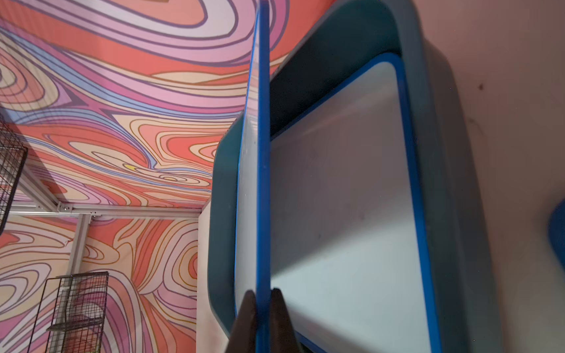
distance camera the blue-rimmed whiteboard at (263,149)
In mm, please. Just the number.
98
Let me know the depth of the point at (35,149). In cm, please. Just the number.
43.6
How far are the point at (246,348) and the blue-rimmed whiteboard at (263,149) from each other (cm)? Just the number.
6.7
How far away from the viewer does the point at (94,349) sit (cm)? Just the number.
57.9
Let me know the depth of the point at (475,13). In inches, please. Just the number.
5.9
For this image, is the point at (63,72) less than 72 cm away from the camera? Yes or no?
yes
